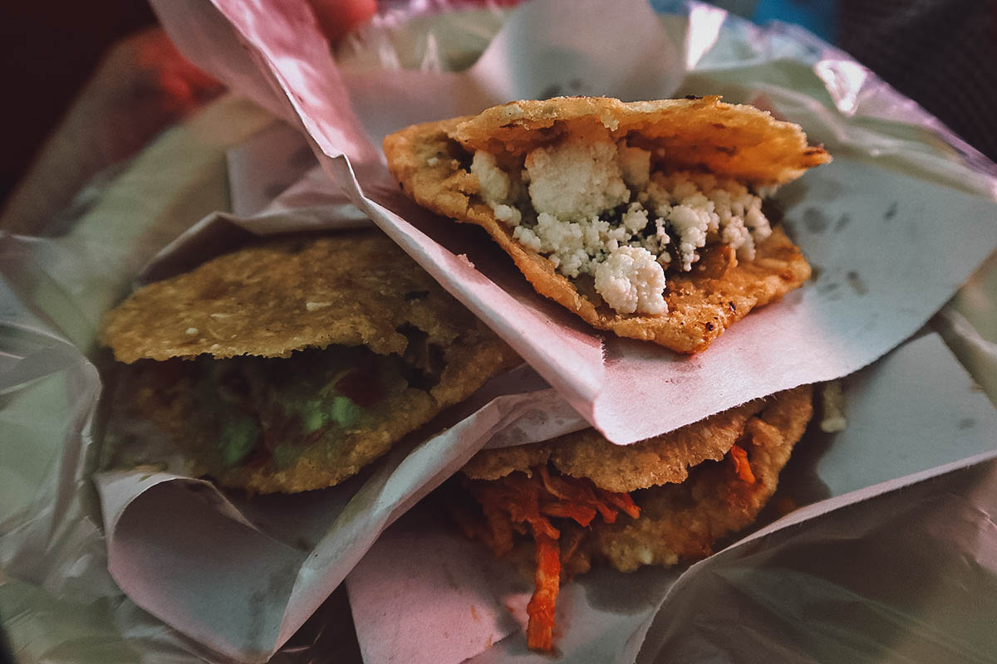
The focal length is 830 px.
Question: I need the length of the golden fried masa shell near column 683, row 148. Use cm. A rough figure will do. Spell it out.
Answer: Twelve centimetres.

